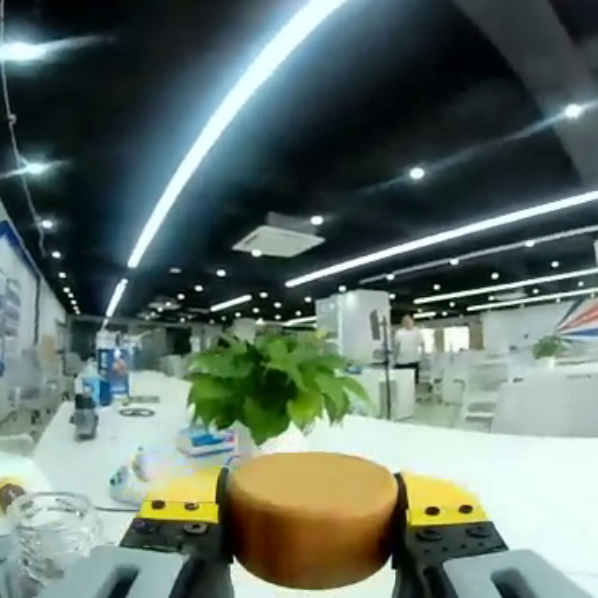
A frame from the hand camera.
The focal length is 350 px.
<question>Measure the straight-line distance from the round wooden lid near (311, 512) to the leafy green plant near (268, 384). [inches]</question>
<answer>22.3 in</answer>
<question>Let's figure out how wide the leafy green plant near (268, 384) is. [inches]</question>
<answer>7.2 in</answer>
<question>Camera distance of the leafy green plant near (268, 384)? [inches]</question>
<answer>24.6 in</answer>
